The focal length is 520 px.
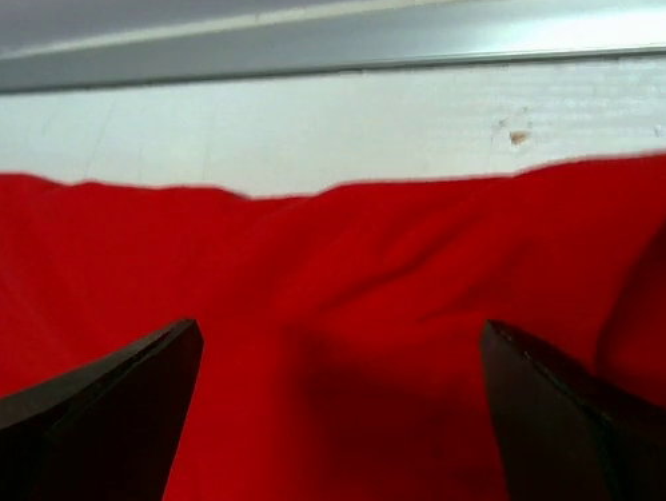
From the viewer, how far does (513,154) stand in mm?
154

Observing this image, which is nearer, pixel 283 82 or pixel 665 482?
pixel 665 482

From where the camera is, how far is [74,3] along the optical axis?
0.254m

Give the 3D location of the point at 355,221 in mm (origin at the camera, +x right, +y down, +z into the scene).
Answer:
(8, -10, 172)

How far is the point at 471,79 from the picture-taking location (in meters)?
0.164

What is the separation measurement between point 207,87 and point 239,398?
0.133 meters

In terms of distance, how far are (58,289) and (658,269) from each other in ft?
0.821

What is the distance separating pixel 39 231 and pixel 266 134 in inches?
5.58

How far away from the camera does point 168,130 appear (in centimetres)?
24.2

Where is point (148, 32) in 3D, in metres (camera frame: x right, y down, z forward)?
(-0.089, -0.105, 0.261)

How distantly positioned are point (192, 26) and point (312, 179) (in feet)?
0.352

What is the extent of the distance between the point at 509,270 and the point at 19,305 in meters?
0.244

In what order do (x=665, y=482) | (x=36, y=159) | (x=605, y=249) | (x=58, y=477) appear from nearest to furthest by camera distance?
(x=665, y=482) → (x=58, y=477) → (x=605, y=249) → (x=36, y=159)

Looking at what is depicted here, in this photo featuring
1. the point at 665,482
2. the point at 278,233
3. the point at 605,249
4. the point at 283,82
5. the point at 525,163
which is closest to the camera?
the point at 665,482

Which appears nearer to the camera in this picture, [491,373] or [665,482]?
[665,482]

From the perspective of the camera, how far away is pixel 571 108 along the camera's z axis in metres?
0.146

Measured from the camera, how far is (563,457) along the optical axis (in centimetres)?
8.8

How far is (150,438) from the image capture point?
115 mm

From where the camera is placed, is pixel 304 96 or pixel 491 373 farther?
pixel 304 96

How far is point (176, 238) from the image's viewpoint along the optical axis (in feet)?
0.728

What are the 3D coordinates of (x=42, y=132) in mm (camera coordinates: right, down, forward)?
(-162, -65, 302)

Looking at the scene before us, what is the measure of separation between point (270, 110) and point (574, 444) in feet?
0.548

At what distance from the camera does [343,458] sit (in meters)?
0.163
